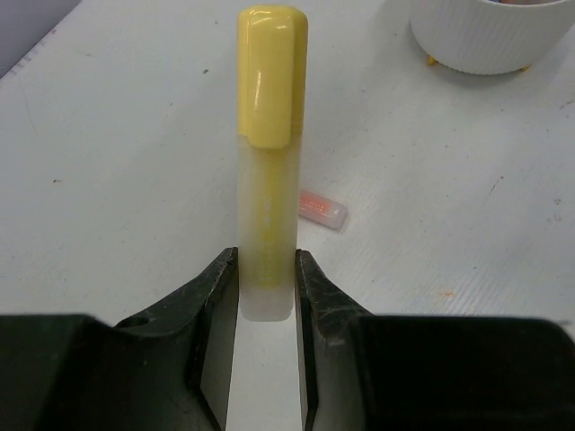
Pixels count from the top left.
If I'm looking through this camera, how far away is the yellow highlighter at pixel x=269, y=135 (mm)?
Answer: 119
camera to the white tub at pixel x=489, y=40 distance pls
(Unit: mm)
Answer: 298
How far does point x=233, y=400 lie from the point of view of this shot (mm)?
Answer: 290
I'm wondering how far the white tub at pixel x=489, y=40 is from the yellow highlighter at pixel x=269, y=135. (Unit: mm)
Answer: 284
